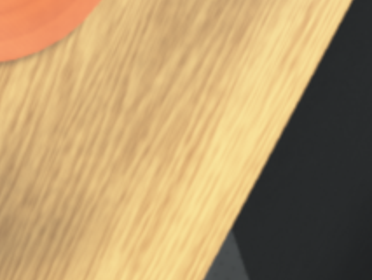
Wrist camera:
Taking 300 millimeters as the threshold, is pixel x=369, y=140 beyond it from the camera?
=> Yes
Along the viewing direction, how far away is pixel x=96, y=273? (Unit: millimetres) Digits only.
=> 437
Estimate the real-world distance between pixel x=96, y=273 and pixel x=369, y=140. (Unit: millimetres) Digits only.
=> 538
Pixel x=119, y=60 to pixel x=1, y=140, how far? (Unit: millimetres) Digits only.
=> 97
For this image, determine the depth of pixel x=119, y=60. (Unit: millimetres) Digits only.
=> 384
